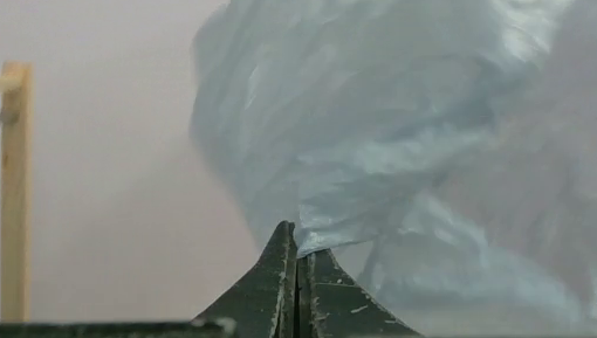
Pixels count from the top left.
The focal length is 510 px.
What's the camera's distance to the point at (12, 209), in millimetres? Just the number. 492
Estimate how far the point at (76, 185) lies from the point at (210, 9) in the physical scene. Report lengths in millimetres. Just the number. 334
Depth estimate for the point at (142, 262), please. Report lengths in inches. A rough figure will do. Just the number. 32
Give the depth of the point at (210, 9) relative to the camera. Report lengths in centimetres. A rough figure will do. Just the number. 79
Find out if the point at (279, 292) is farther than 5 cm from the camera Yes
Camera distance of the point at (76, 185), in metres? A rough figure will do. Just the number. 0.71
